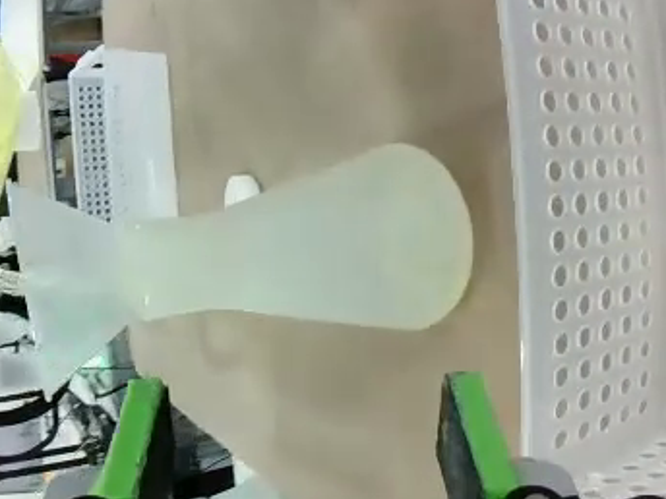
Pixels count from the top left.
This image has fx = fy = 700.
Q: Order the flask at (x=316, y=264) and the point at (x=84, y=207) by distance to the camera: which is closest?
A: the flask at (x=316, y=264)
Q: Okay, the point at (x=299, y=451) versus the point at (x=603, y=118): which one's closer to the camera?
A: the point at (x=603, y=118)
Q: What is the Euclidean distance between the flask at (x=316, y=264) and the point at (x=343, y=358)? Round it.
A: about 7 in
Q: Of the point at (x=343, y=358) and the point at (x=378, y=76), which sits deeper in the scene?
A: the point at (x=343, y=358)
Q: Is the point at (x=539, y=445) or the point at (x=86, y=294) the nearer one?
A: the point at (x=539, y=445)
Q: The point at (x=378, y=76) from the point at (x=299, y=451), distance? Round it.
A: about 13 in
